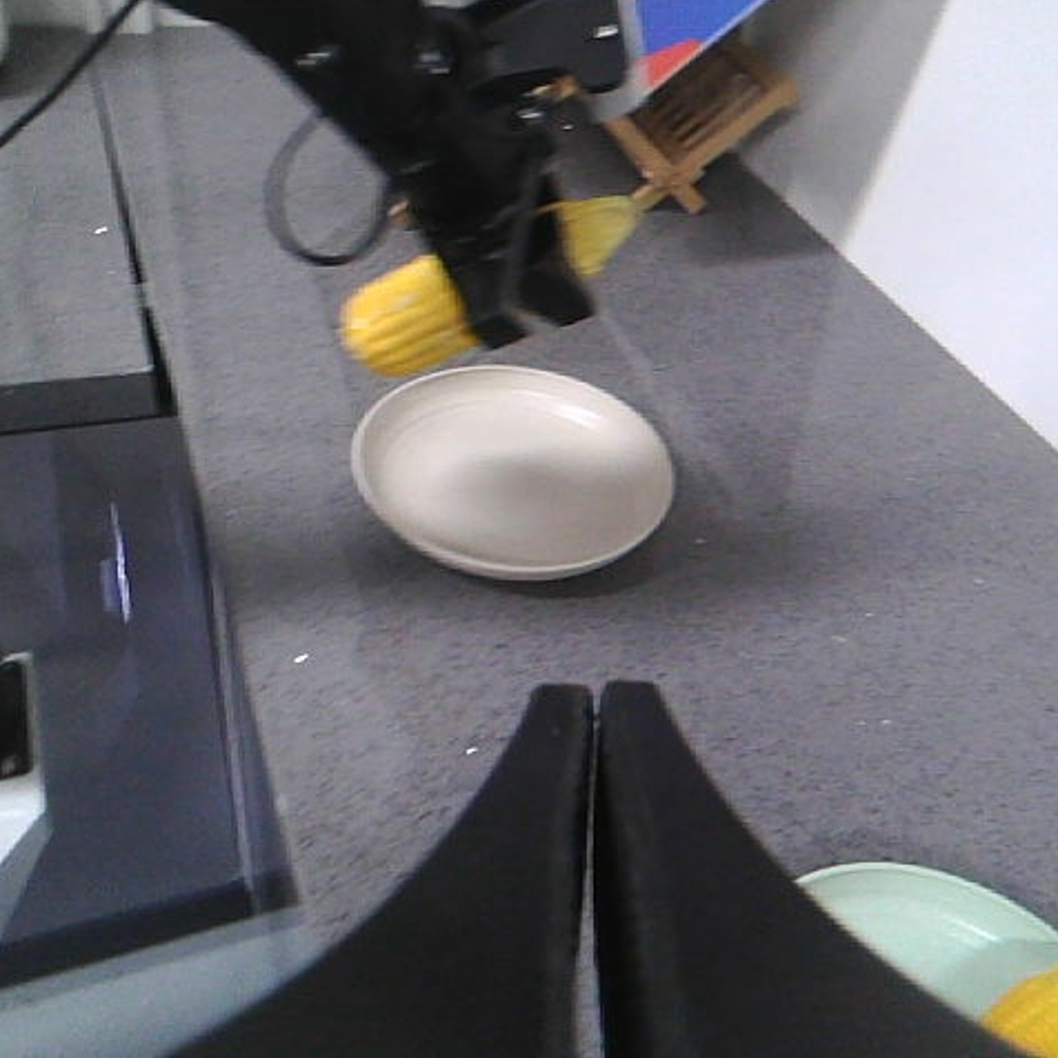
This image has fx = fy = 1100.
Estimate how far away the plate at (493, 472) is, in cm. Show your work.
Real size ≈ 19.3 cm
Edge pixels: (354, 472), (672, 472)
Size in the image = 672 - 354 = 318 px
Distance = focal length × real size / size in the image = 1100 × 19.3 / 318 = 66.8 cm
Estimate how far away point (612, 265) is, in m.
0.922
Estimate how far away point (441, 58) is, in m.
0.381
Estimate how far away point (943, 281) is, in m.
0.900
